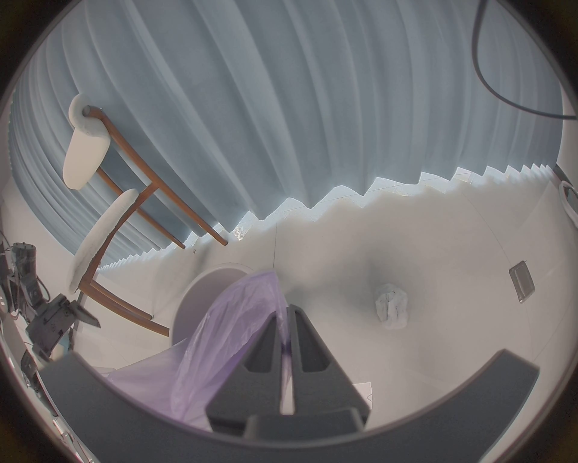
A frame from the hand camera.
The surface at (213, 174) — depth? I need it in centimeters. 54.7
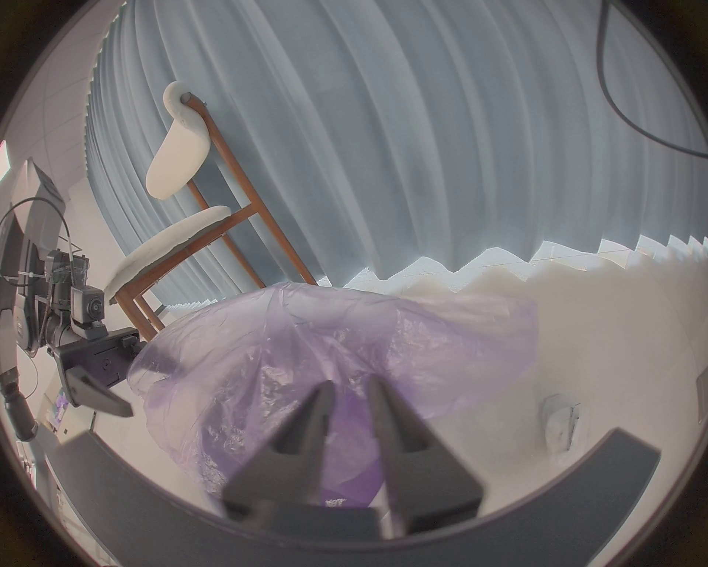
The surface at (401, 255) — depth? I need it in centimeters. 56.1
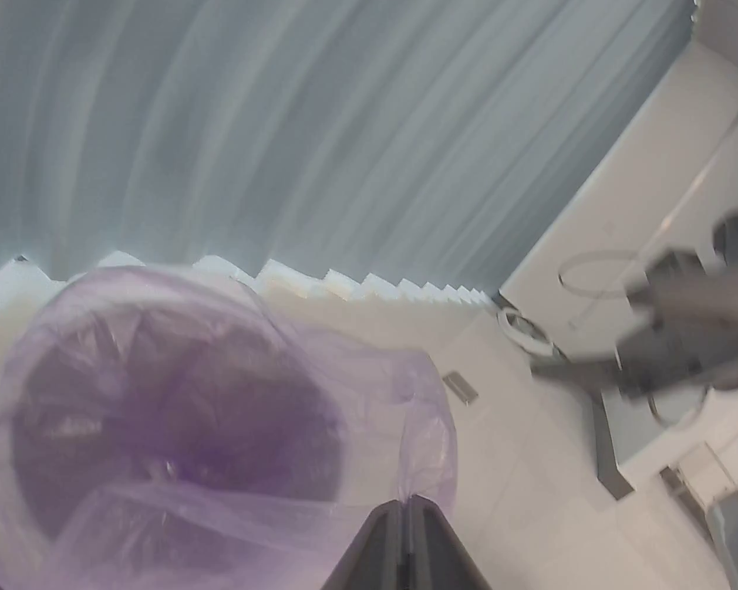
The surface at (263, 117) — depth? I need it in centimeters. 55.7
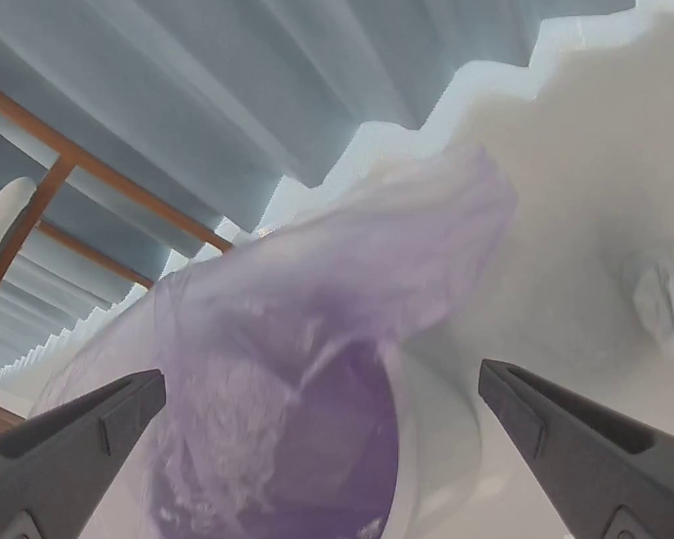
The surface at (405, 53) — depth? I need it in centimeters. 43.9
